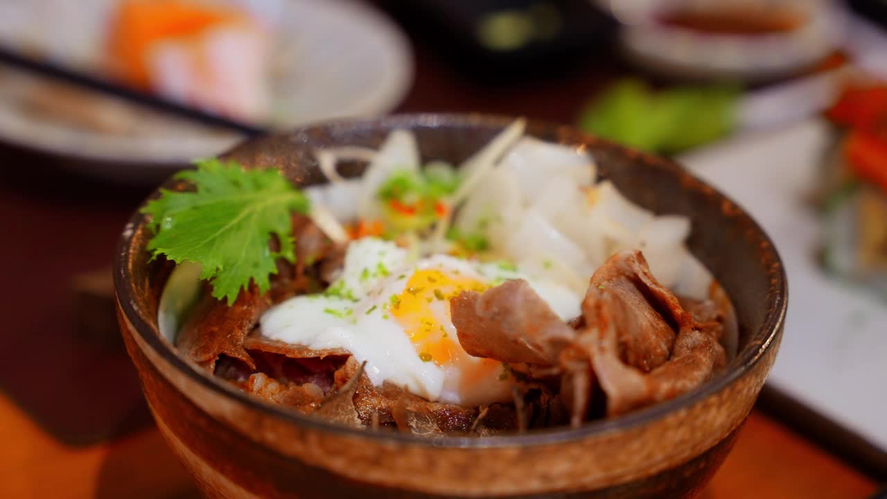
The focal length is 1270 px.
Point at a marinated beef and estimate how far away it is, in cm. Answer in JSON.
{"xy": [605, 339], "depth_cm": 26.8}
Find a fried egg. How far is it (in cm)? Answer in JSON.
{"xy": [407, 321], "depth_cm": 31.3}
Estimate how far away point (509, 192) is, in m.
0.36
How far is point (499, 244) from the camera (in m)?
0.36
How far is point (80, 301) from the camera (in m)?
0.42
